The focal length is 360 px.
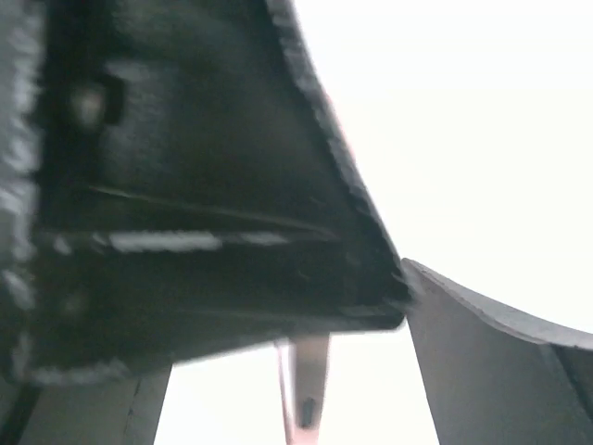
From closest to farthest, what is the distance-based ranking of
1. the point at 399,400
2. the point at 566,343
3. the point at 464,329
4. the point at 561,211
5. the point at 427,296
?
the point at 566,343 < the point at 464,329 < the point at 427,296 < the point at 399,400 < the point at 561,211

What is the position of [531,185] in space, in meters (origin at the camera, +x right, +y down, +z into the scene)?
(0.232, -0.041, 0.355)

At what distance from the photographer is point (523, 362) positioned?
69mm

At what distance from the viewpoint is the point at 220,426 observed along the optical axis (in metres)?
0.30

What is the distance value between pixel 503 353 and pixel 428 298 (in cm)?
4.3

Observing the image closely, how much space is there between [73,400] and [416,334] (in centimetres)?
10.7

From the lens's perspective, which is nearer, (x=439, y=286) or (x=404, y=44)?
(x=439, y=286)

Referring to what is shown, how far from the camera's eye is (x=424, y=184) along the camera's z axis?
14.14 inches

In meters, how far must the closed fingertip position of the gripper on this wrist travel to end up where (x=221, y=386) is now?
0.21

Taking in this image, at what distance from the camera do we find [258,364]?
31.4 cm

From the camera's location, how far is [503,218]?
0.35 m

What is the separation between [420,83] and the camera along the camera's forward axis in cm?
39.5

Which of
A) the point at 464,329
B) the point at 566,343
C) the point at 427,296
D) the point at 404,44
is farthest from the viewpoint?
the point at 404,44

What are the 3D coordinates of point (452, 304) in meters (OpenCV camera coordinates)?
(0.043, 0.021, 0.100)

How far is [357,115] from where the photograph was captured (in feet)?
1.26

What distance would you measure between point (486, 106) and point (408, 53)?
0.10 meters

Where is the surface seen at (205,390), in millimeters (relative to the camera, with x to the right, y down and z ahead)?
(-80, 140, 310)

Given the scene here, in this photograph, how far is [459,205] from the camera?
13.84 inches

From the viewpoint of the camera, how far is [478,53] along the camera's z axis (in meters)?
0.41

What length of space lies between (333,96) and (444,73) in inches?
5.01

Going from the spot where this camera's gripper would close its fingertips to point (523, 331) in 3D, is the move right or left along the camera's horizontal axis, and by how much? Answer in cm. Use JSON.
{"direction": "right", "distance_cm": 4.9}

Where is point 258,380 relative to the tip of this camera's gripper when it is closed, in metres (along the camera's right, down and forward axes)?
(-0.032, 0.114, 0.161)

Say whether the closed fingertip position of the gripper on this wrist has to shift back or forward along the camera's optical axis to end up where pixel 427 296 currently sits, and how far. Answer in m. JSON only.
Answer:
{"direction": "back", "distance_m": 0.029}

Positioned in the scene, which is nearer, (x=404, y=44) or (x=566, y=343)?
(x=566, y=343)

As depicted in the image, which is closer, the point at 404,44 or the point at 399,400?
the point at 399,400

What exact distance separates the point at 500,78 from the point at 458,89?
0.166 ft
